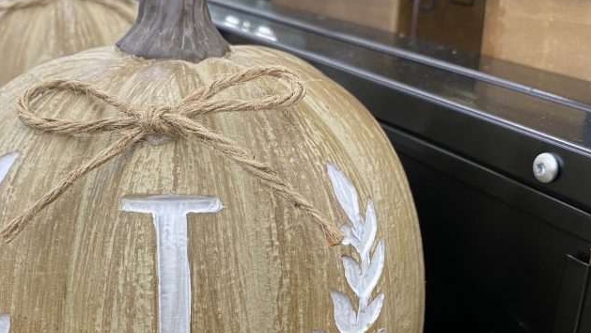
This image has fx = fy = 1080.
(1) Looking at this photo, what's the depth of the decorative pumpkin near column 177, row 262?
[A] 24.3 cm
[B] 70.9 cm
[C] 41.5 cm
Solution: [C]
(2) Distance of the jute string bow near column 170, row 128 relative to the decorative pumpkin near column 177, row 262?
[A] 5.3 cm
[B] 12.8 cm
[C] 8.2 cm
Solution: [A]
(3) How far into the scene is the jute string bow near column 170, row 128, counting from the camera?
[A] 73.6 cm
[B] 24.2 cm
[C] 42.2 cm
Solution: [C]
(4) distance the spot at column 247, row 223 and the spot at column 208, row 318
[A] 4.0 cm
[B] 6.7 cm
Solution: [A]
